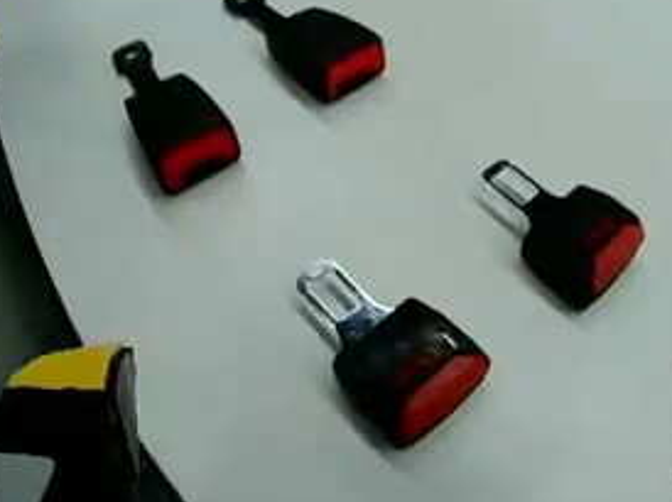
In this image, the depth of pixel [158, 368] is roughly 228 millimetres.
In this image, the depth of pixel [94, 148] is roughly 304 millimetres.
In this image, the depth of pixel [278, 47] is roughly 322 millimetres.
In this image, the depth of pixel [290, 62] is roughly 319 millimetres.
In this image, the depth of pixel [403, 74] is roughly 334 millimetres.
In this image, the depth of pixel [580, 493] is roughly 187 millimetres.
